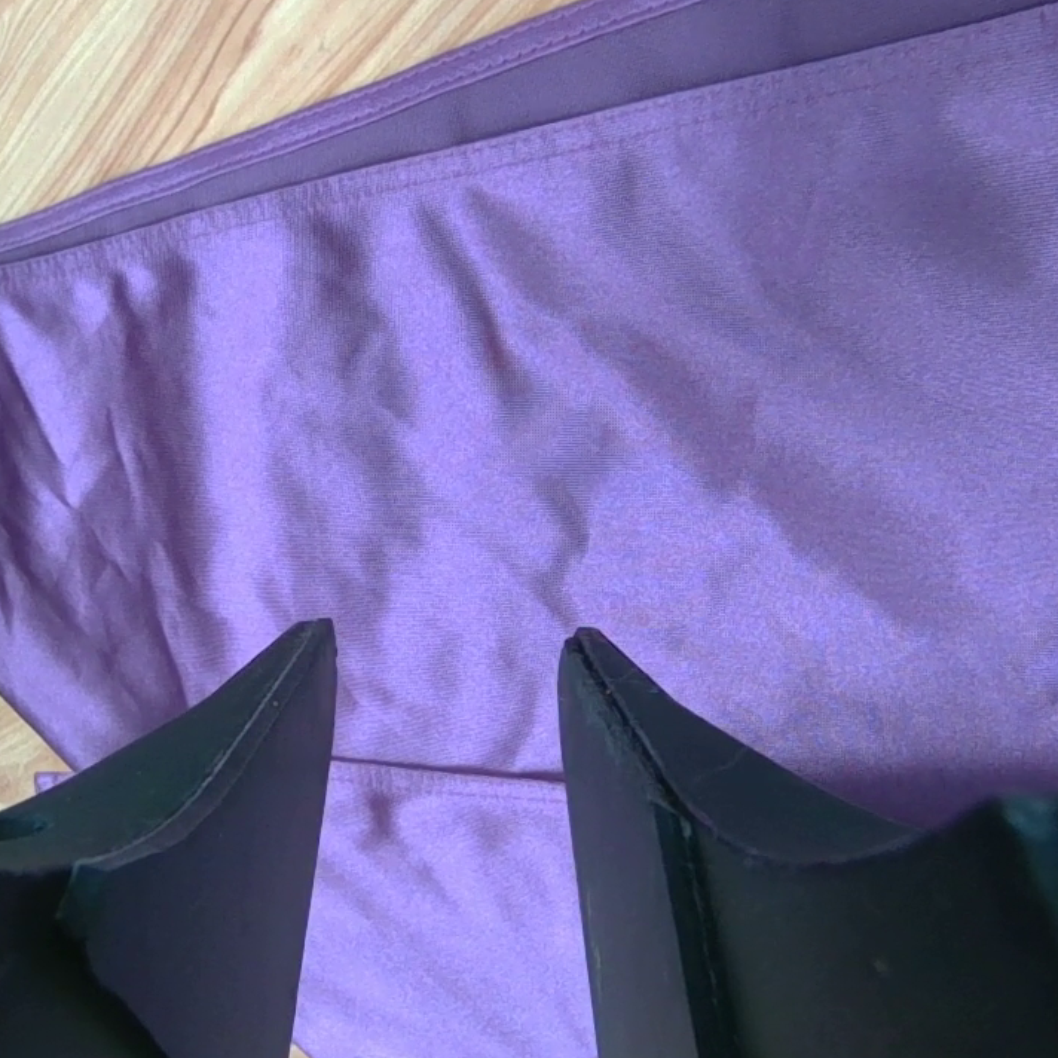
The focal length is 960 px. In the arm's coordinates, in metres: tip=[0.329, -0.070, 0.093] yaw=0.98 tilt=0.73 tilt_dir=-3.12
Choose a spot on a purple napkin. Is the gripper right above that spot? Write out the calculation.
Purple napkin: at (667, 335)
Spot straight below the gripper: (608, 512)
Error right in the image ~ 0.011 m
Error up in the image ~ 0.040 m
Image right, in the arm's axes = (cos(yaw), sin(yaw)) = (cos(0.98), sin(0.98)) = (0.557, 0.830)
Image up, in the arm's axes = (-sin(yaw), cos(yaw)) = (-0.830, 0.557)
Move = error right * image right + error up * image up = 0.011 * (0.557, 0.830) + 0.040 * (-0.830, 0.557) = (-0.027, 0.031) m
Target = tip + move = (0.329, -0.070) + (-0.027, 0.031) = (0.302, -0.039) m
Distance to move = sqrt((-0.027)**2 + 0.031**2) = 0.041 m
Lined up (within 0.02 m)? 0.041 >= 0.02, so no
